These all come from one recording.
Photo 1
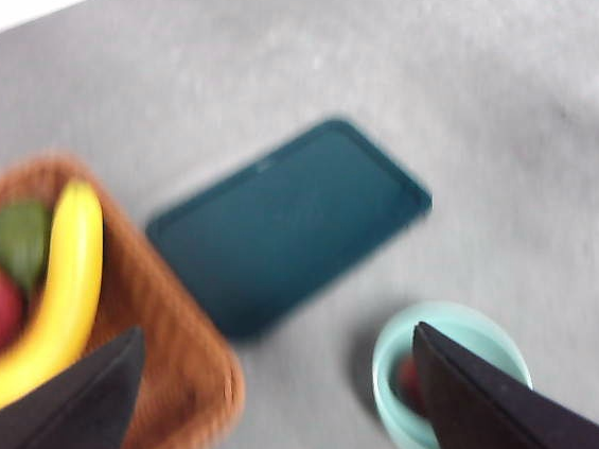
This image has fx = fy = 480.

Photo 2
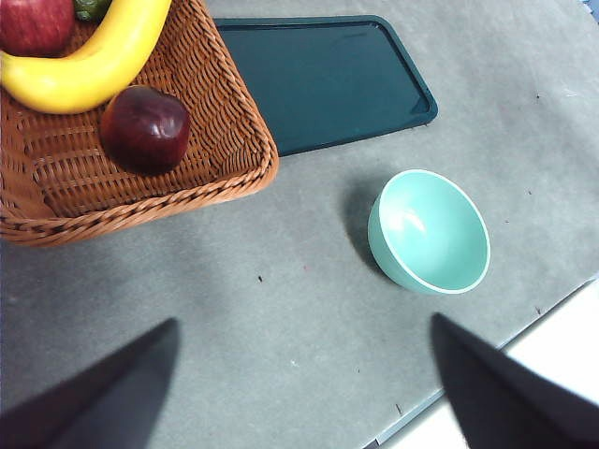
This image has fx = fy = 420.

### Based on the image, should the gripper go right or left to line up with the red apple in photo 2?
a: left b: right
a

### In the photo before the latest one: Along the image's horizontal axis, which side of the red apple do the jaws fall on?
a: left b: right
a

